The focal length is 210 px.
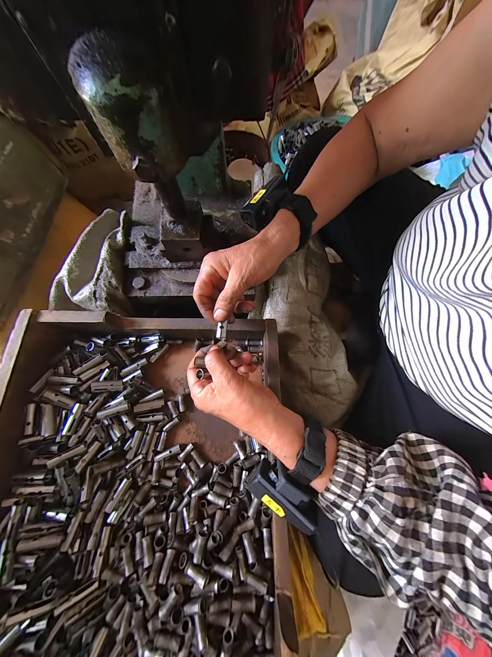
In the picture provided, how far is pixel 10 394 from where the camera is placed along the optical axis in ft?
0.809

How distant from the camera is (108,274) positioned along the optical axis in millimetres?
321

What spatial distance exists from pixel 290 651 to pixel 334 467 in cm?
15.6

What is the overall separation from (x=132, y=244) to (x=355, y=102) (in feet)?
2.733

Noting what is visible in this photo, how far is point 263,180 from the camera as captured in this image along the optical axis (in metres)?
0.405

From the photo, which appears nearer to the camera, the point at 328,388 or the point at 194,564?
the point at 194,564

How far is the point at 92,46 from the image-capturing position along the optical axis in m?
0.125

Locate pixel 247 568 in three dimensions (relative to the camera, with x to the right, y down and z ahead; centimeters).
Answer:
(0.2, 26.0, 22.8)

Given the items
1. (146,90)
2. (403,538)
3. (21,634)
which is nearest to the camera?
(146,90)

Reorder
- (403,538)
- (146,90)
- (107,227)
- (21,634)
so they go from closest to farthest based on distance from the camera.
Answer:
(146,90), (403,538), (21,634), (107,227)

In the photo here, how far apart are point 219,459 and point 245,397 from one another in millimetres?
155

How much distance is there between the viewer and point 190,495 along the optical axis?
275 millimetres

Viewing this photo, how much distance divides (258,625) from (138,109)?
18.49 inches

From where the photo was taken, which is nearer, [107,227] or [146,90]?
[146,90]

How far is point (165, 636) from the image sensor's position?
0.205 m

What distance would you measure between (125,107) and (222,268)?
0.454ft

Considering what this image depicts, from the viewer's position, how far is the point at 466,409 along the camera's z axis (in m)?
0.223

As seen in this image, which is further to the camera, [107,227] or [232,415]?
[107,227]

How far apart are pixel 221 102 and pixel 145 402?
0.342 meters

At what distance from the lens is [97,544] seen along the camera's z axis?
244 millimetres

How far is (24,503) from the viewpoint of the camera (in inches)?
8.98

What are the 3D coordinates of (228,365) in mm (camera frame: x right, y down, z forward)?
(-18, 38, 218)

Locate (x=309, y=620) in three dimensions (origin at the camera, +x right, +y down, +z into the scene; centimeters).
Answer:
(7.6, 35.0, 25.2)
